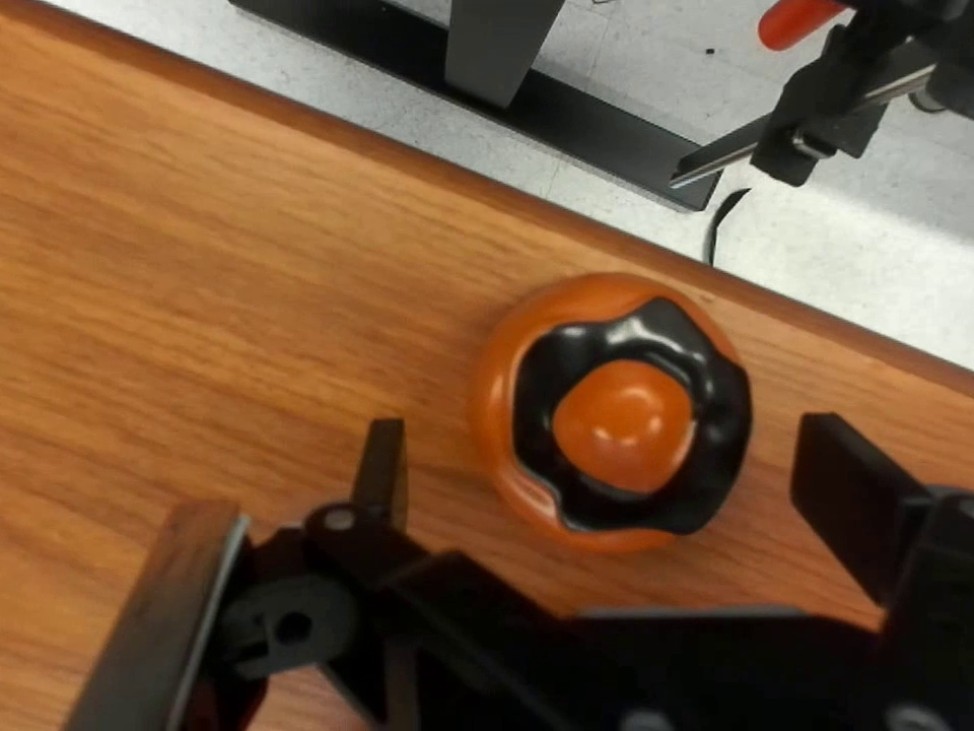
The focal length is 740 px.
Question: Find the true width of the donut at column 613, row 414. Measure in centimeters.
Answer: 6.7

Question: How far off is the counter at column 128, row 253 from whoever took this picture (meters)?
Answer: 0.184

